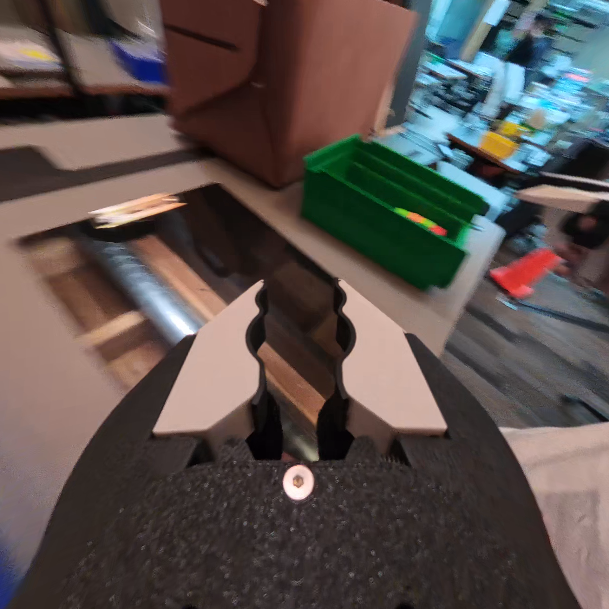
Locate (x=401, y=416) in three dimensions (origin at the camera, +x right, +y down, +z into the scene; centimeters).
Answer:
(2.5, 2.9, 6.6)

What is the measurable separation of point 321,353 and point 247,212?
0.929 ft

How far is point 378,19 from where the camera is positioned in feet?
1.362

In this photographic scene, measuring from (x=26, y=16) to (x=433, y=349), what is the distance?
2864 mm

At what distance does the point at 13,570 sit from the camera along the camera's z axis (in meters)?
0.168

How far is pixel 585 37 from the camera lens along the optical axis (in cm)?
384.4

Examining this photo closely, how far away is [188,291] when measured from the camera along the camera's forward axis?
0.322m

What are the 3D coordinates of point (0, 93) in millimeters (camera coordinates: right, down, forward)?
(-1241, -859, 1042)

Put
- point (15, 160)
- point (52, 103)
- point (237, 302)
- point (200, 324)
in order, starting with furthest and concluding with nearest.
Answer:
point (52, 103) → point (15, 160) → point (200, 324) → point (237, 302)

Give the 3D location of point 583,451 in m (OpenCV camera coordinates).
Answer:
(0.224, 0.118, 0.205)

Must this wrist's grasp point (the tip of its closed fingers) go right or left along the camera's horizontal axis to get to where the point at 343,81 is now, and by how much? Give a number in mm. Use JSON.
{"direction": "right", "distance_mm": 68}

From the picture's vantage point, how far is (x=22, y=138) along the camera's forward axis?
421 millimetres

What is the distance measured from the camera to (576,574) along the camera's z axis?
158mm

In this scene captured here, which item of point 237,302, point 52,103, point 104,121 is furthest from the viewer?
point 52,103

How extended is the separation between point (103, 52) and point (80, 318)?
2170mm

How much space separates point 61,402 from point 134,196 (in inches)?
12.41

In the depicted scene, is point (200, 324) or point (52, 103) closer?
point (200, 324)

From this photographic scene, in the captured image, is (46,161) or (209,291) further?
(46,161)

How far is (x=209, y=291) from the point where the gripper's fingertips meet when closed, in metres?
0.216

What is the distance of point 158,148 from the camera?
19.55 inches

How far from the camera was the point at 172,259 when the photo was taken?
1.134 ft

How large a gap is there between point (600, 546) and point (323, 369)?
0.757 ft

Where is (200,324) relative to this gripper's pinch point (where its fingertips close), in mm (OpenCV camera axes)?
(-122, 38, 148)

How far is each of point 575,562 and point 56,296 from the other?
0.490m

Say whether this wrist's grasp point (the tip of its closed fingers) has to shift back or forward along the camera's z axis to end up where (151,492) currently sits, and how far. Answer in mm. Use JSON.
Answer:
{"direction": "back", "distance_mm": 104}

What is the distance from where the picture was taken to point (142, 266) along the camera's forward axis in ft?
1.075

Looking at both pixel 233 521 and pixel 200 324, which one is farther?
pixel 200 324
